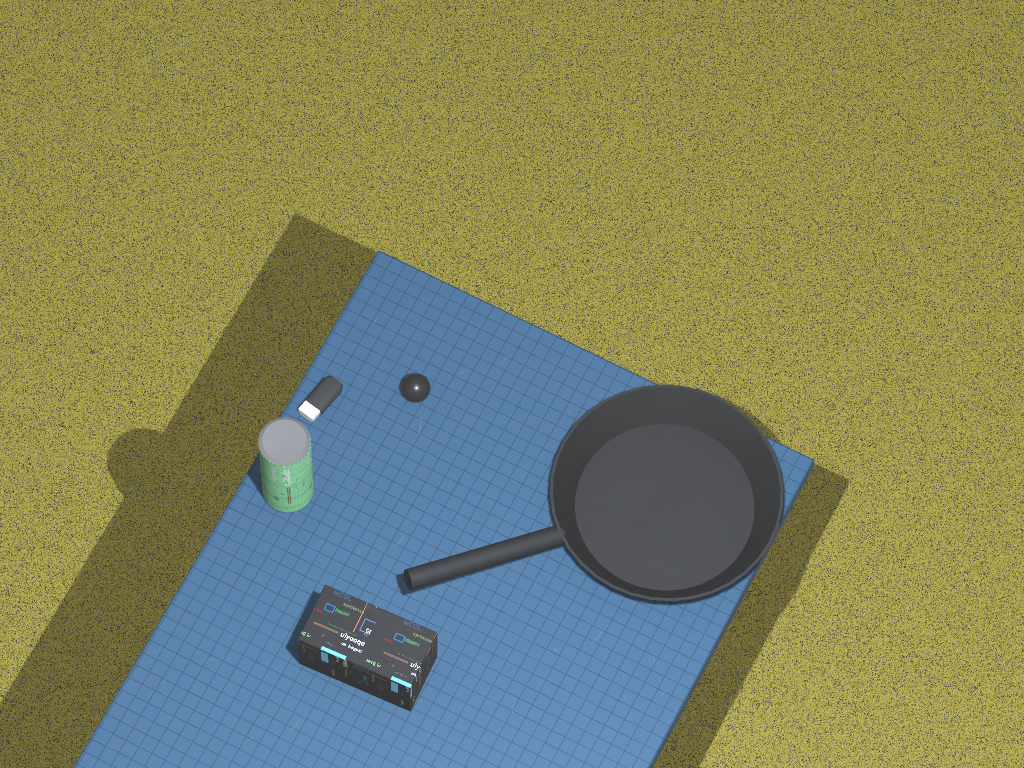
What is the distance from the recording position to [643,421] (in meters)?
4.69

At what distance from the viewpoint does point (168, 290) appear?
5614 millimetres

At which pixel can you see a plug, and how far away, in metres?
(321, 398), 4.685 metres

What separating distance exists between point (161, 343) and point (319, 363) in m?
0.90

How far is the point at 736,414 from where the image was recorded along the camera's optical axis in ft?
15.28

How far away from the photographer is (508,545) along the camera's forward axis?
15.023ft

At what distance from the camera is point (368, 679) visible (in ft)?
14.86

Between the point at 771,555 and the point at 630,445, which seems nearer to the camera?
the point at 630,445

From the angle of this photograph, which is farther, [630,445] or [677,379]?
[677,379]

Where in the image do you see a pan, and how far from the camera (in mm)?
[651, 498], 4657 mm

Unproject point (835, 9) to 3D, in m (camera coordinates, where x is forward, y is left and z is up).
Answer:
(5.790, -0.416, 0.482)

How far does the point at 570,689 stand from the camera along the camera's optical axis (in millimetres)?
4577

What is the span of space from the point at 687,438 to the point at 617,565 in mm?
160

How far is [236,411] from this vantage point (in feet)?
18.21

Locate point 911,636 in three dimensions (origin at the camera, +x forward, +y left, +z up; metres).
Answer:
(5.449, -0.484, -0.306)

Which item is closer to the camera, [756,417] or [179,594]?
[179,594]

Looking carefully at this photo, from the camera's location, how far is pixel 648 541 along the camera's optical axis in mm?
4638

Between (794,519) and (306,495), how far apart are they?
1.04 m

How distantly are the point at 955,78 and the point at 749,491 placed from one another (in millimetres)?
1243
